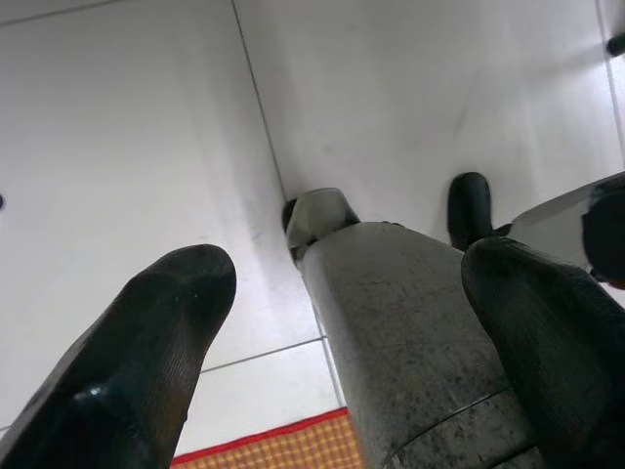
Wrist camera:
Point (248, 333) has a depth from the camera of 607 millimetres.
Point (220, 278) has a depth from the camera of 93 millimetres.
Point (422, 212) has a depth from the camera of 610 millimetres.
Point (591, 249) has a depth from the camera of 335 millimetres.
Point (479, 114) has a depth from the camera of 605 millimetres.
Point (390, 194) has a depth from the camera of 602 millimetres.
